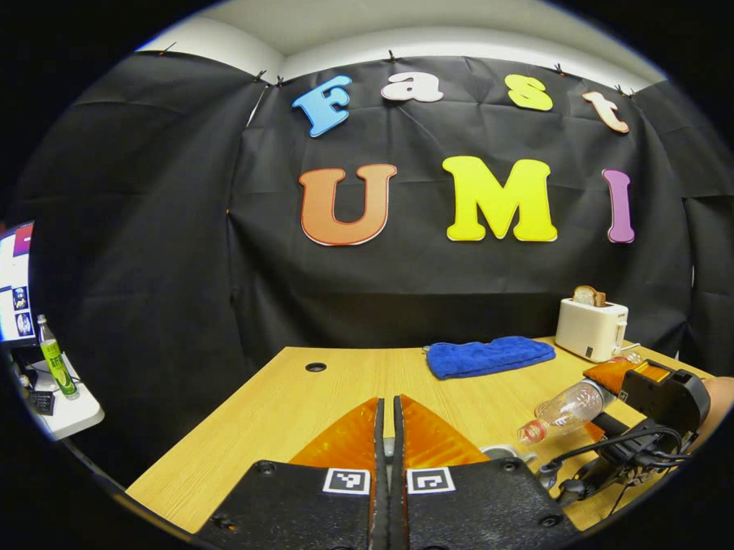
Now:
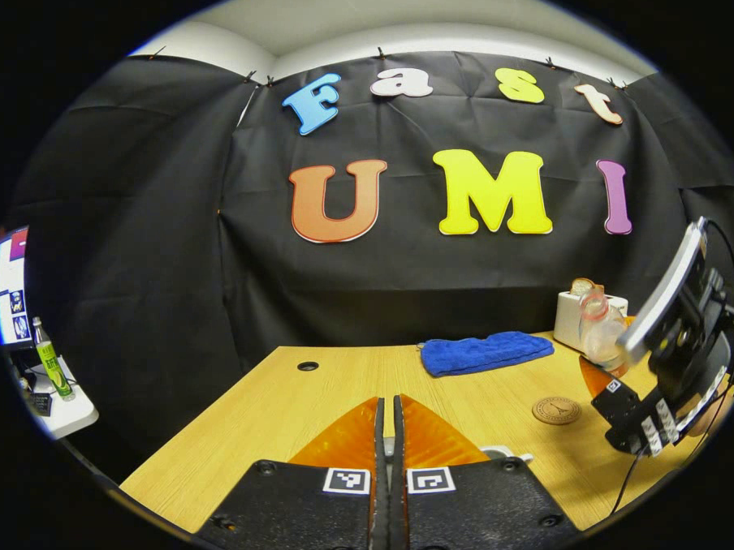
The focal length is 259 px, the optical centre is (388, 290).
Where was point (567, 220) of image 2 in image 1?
[571, 228]
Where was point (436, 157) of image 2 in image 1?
[445, 163]
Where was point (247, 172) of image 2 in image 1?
[256, 173]
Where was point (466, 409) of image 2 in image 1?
[471, 410]
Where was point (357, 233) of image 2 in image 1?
[366, 236]
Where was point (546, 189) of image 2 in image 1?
[552, 197]
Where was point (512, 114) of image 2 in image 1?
[521, 122]
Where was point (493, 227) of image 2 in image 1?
[499, 234]
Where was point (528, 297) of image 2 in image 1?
[531, 303]
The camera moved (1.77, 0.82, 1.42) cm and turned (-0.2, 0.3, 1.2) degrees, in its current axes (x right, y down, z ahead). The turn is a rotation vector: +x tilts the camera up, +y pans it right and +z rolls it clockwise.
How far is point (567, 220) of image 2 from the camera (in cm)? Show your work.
In image 1: (571, 228)
Lens distortion: too large to triangulate
Depth by eye ≈ 61.9 cm
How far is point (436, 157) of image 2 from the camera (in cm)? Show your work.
In image 1: (445, 163)
Lens distortion: too large to triangulate
Depth by eye ≈ 67.0 cm
